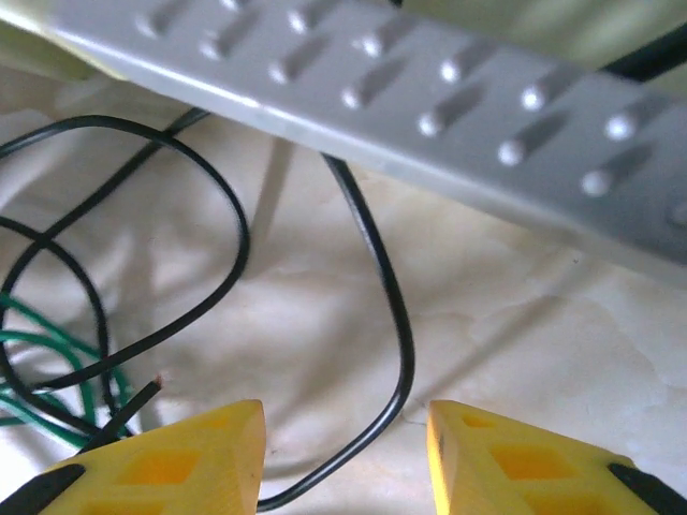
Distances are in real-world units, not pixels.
Next, the distance between the spot at pixel <609, 387> and the spot at pixel <60, 400>. Answer in a sentence.
Answer:
I'd say 16.3 centimeters.
Next, the distance between the spot at pixel <488, 297> and the spot at pixel <519, 16>. Answer in a sentence.
Answer:
I'd say 7.2 centimeters.
Next, the distance between the spot at pixel <344, 309> and the spot at pixel <82, 87>. Answer in a sentence.
Answer:
I'd say 10.7 centimeters.
which one is more distant the spot at pixel <519, 16> or the spot at pixel <60, 400>
Answer in a sentence.
Answer:
That would be the spot at pixel <60, 400>.
What's the distance from my viewpoint to the spot at pixel <609, 387>? Tell me briefly.
Answer:
10.8 centimeters or so.
Say the depth of the spot at pixel <344, 309>. Tell me briefly.
Answer:
11.9 centimeters.
